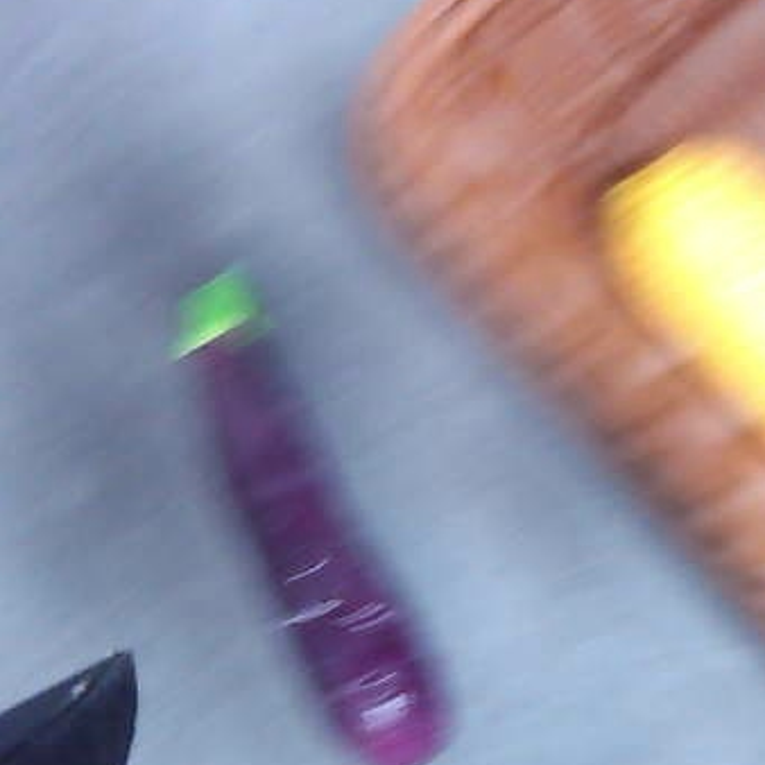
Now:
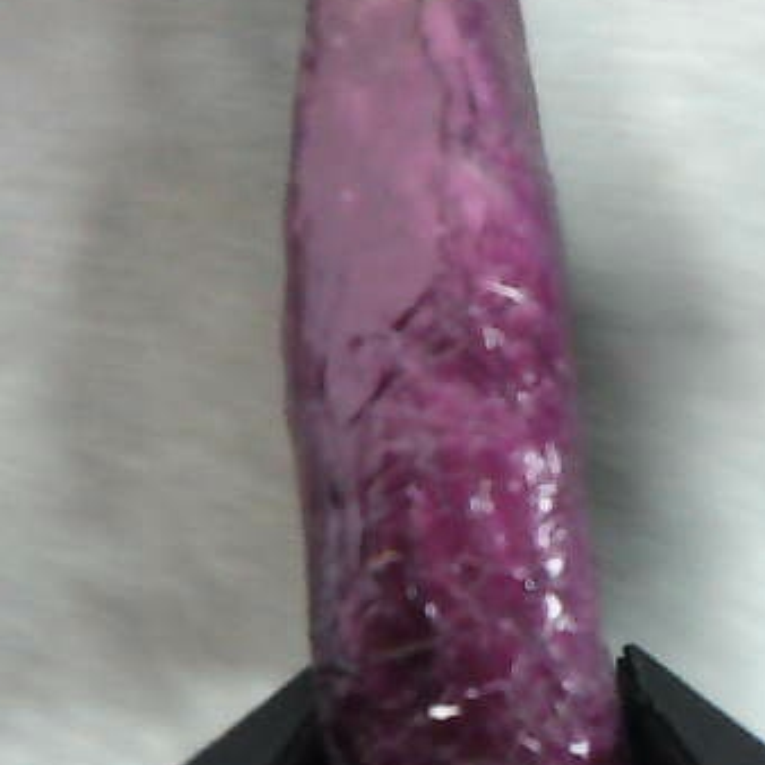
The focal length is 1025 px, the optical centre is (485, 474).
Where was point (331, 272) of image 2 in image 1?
[251, 460]
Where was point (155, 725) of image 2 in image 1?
[195, 680]
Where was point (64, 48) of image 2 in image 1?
[163, 414]
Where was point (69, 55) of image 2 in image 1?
[165, 416]
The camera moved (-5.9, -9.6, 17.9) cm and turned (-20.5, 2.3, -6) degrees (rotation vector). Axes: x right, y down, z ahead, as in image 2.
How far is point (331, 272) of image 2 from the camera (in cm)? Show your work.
Same point in image 1: (251, 460)
Lens distortion: small
Corrected for the turn = (251, 460) rotated by (20.5, -2.3, 6) degrees = (210, 43)
Shift in y = 43 − 272 = -229 px
Pixels from centre = 43 − 474 = -431 px
Depth = (focal length × move down − pixels from centre × move ahead) / shift = (1025 × (-9.6) − (-431) × 17.9) / (-229) = (-9840 − (-7714.9)) / (-229) = -2125.1 / (-229) = 9.3 cm
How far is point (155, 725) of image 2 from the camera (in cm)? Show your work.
Same point in image 1: (195, 680)
Lens distortion: small
Corrected for the turn = (195, 680) rotated by (20.5, -2.3, 6) degrees = (150, 276)
Shift in y = 276 − 725 = -449 px
Pixels from centre = 276 − 474 = -198 px
Depth = (focal length × move down − pixels from centre × move ahead) / shift = (1025 × (-9.6) − (-198) × 17.9) / (-449) = (-9840 − (-3544.2)) / (-449) = -6295.8 / (-449) = 14.0 cm
